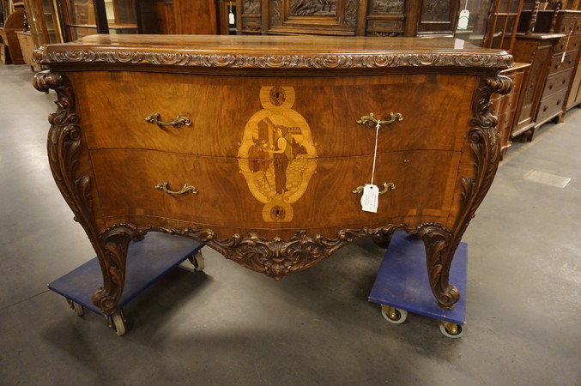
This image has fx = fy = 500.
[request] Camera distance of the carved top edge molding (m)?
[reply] 1.42m
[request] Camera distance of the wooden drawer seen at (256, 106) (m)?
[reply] 1.51m
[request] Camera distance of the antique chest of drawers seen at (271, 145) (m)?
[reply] 1.56m
